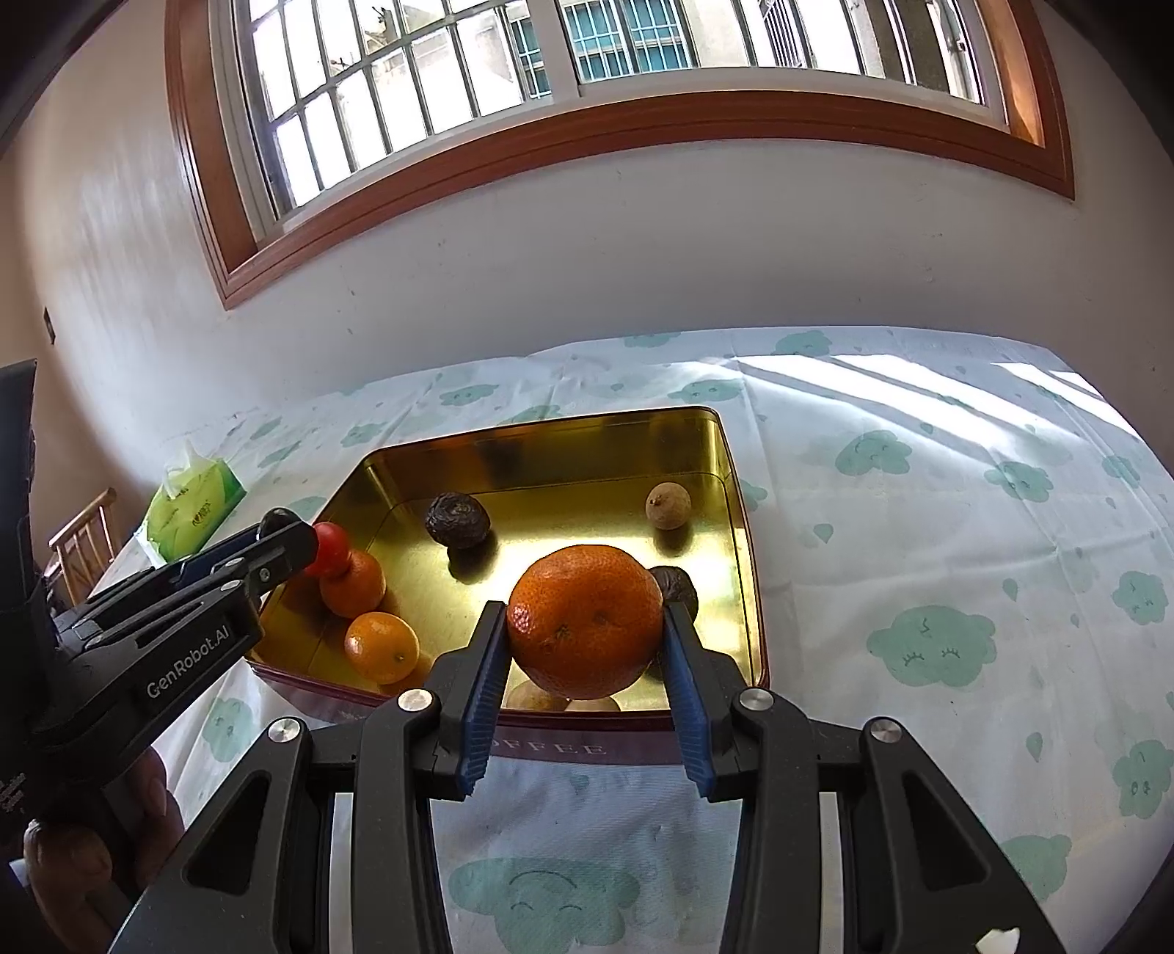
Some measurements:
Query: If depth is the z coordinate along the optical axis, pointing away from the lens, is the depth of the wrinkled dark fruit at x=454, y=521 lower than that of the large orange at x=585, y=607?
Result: No.
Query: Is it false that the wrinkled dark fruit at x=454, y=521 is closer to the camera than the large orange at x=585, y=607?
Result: Yes.
